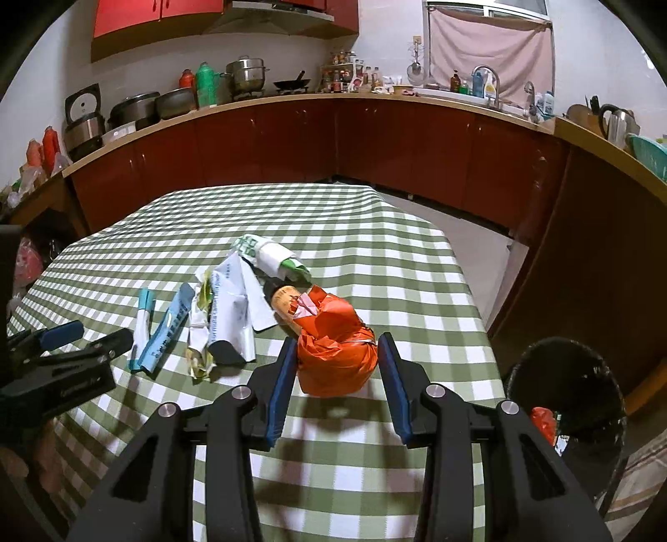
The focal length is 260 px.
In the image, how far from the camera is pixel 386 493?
0.098 metres

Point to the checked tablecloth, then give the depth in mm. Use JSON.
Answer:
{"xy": [375, 267], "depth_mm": 237}

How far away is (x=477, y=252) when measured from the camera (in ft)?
4.233

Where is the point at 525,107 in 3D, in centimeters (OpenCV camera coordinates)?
(140.4, -129.1, 118.1)

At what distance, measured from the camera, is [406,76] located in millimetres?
1596

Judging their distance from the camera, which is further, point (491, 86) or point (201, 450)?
point (491, 86)

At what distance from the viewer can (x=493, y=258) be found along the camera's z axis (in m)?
1.250

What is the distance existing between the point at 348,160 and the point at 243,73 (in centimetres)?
108.0

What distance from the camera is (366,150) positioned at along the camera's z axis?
1734 mm

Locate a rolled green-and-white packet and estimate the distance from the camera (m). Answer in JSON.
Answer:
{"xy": [270, 254], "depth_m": 0.221}

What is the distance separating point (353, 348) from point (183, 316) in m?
0.161

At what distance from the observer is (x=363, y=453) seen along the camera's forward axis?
11.7 centimetres

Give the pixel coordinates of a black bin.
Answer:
[583, 375]

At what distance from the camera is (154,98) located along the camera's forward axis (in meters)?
0.840

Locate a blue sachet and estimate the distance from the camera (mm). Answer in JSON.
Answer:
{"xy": [168, 332], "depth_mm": 172}

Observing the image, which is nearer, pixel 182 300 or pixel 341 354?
pixel 341 354

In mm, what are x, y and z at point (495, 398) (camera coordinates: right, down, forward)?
(106, 79, 134)

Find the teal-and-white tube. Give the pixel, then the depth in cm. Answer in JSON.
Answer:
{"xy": [142, 329], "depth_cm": 17.3}

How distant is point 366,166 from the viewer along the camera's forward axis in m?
1.824

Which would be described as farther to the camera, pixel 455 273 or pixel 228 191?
pixel 228 191

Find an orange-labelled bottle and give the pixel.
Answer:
(286,302)

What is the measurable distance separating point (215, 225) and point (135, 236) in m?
0.167

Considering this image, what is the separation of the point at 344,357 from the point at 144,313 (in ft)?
0.642
